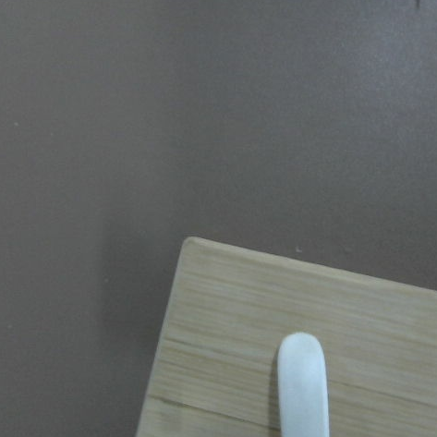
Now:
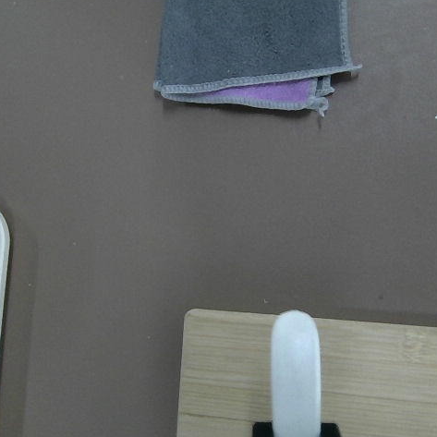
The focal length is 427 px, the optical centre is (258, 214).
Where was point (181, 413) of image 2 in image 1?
[152, 397]
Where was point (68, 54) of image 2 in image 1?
out of view
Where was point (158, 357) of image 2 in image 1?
[128, 304]
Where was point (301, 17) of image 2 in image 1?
out of view
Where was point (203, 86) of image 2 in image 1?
out of view
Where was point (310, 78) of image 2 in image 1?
out of view
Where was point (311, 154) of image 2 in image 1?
[416, 34]
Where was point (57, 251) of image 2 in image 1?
[1, 121]
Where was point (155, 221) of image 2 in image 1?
[160, 98]
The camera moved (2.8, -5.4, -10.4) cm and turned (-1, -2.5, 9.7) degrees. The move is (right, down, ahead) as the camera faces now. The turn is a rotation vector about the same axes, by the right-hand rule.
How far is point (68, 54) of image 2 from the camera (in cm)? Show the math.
In image 1: out of view, so can't triangulate
Estimated depth: about 31.7 cm
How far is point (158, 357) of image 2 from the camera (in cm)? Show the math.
In image 1: (128, 304)
Lens distortion: small
Without the rotation = (128, 304) rotated by (1, 2.5, -9.7) degrees = (165, 314)
Parallax in y = 314 - 357 = -43 px
Pixels from centre = 314 - 214 = 100 px
Depth = (focal length * move down - pixels from centre * move ahead) / parallax = (427 * (-5.4) - 100 * (-10.4)) / (-43) = (-2305.8 - (-1040)) / (-43) = -1265.8 / (-43) = 29.4 cm
